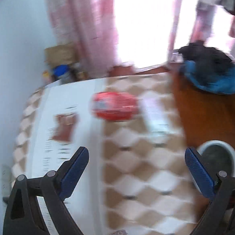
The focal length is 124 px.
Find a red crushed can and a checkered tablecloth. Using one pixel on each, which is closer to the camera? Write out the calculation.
Red crushed can: pixel (115, 106), depth ≈ 28.5 cm
Checkered tablecloth: pixel (139, 173), depth ≈ 25.3 cm
Depths: 25.3 < 28.5
Closer: checkered tablecloth
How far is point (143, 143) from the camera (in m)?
0.291
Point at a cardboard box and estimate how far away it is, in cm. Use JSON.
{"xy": [60, 54], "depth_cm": 82.2}
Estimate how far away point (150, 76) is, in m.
0.414
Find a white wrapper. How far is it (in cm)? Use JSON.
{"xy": [156, 116], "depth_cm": 29.1}
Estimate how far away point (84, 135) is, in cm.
30.2
